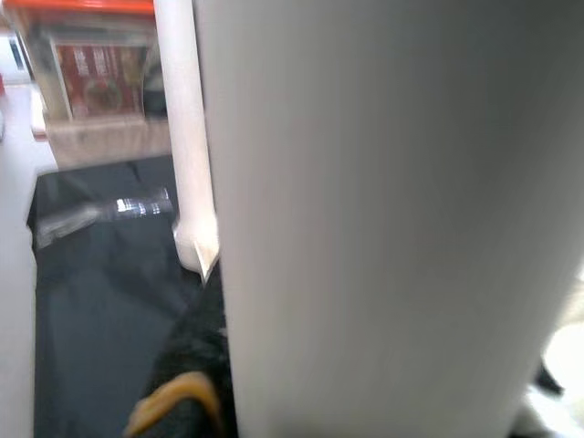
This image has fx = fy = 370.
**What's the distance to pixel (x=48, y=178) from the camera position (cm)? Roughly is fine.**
~55 cm.

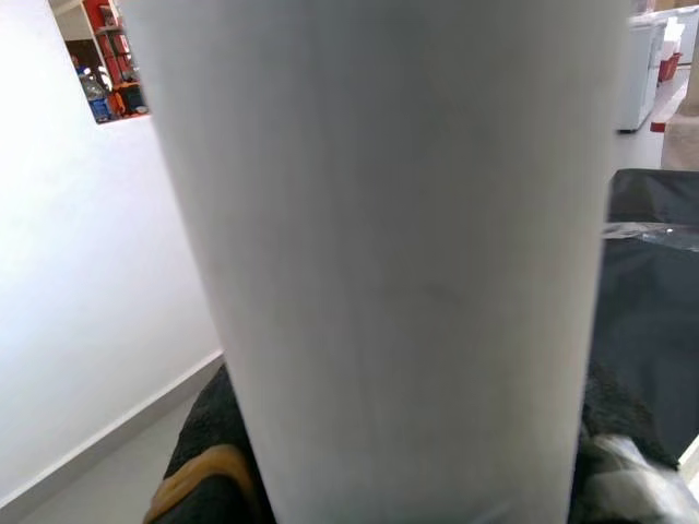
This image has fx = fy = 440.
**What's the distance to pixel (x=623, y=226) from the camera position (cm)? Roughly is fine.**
~49 cm.

